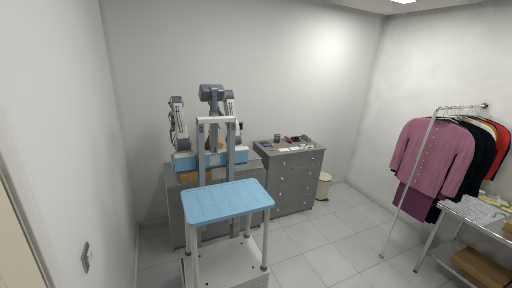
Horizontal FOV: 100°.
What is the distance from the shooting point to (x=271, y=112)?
2.673 metres

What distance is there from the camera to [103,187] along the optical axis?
124.4cm

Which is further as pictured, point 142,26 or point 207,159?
point 142,26

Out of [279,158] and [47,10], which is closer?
[47,10]

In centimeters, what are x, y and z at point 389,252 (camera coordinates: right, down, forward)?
(149.6, 121.6, 243.9)

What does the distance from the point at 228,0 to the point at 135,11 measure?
0.812 m

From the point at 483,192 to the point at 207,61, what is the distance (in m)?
2.945

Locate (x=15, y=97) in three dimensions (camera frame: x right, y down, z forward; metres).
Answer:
(-0.590, -0.114, 0.534)

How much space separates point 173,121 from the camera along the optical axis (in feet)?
6.076

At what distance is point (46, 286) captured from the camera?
58.5 centimetres

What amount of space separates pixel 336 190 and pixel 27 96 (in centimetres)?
363.8

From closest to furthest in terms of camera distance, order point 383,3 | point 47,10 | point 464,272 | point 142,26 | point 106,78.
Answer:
point 47,10
point 106,78
point 142,26
point 464,272
point 383,3

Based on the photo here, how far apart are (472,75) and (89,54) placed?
3235mm

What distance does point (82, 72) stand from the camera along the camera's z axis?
1.085 metres

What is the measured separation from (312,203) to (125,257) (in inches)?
86.46

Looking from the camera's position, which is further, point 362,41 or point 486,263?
point 362,41

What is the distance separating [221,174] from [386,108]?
7.918 ft

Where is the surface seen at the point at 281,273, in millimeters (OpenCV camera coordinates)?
(247, 1256, 2110)

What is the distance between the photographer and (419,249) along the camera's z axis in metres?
2.509

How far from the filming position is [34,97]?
0.620 metres

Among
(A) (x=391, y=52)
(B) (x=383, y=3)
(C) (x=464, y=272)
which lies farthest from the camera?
(A) (x=391, y=52)

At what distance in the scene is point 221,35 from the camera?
6.942 feet

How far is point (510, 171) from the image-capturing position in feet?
6.512
